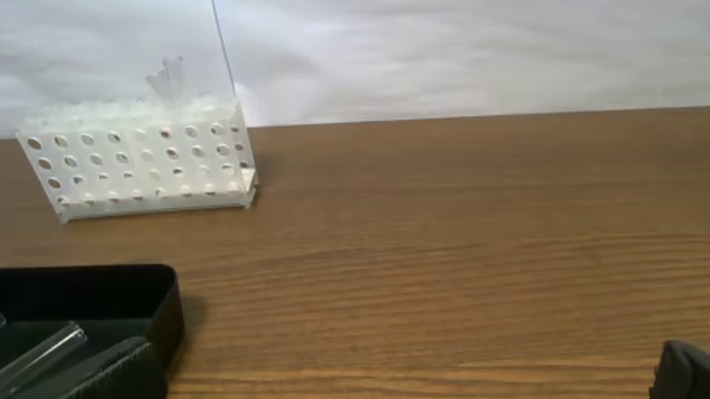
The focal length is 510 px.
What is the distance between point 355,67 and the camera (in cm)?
60.3

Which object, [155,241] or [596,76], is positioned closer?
[155,241]

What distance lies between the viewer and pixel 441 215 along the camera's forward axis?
1.455ft

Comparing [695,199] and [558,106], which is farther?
[558,106]

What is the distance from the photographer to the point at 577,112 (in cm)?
60.4

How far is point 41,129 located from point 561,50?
530 mm

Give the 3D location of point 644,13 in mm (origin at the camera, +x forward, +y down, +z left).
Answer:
(539, -208, -322)

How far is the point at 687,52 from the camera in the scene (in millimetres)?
556

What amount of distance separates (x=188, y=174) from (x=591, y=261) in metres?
0.354

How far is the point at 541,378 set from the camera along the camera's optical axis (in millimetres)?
286

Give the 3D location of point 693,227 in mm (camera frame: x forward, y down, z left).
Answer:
(389, 23, -278)

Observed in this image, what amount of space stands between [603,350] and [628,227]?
14.3 cm

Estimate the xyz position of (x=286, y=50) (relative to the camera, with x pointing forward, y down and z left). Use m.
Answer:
(0.603, -0.172, 0.078)

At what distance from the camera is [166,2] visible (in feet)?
1.931

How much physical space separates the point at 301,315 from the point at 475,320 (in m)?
0.119

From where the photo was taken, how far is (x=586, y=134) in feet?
1.803

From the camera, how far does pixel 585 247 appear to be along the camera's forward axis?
0.384 meters

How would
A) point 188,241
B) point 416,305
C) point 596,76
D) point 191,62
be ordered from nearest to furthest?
point 416,305, point 188,241, point 596,76, point 191,62

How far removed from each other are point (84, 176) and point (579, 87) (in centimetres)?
53.4

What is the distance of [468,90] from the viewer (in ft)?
1.978

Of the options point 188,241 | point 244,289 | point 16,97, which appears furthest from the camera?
point 16,97

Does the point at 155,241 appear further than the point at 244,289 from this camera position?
Yes

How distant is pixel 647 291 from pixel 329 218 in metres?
0.264
